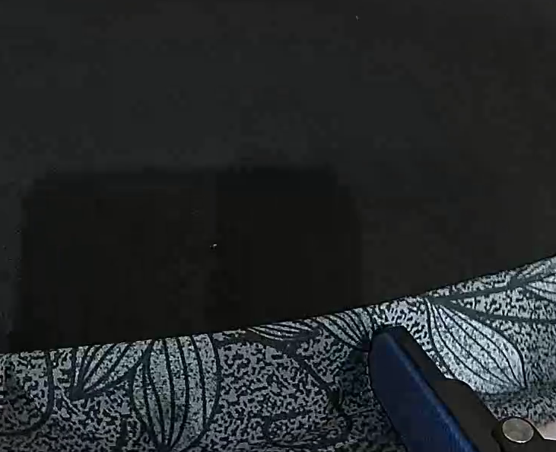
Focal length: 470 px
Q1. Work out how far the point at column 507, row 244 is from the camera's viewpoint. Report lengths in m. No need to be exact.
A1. Roughly 0.15 metres

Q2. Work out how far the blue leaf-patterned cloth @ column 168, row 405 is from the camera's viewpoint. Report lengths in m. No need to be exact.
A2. Roughly 0.11 metres

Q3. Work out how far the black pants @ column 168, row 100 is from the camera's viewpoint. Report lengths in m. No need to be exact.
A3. Roughly 0.14 metres

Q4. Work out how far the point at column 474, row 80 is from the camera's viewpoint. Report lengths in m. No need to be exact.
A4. Roughly 0.17 metres

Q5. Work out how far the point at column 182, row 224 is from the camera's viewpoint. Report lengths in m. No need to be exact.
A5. Roughly 0.13 metres

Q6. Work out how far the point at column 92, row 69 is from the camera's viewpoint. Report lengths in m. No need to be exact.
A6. Roughly 0.15 metres

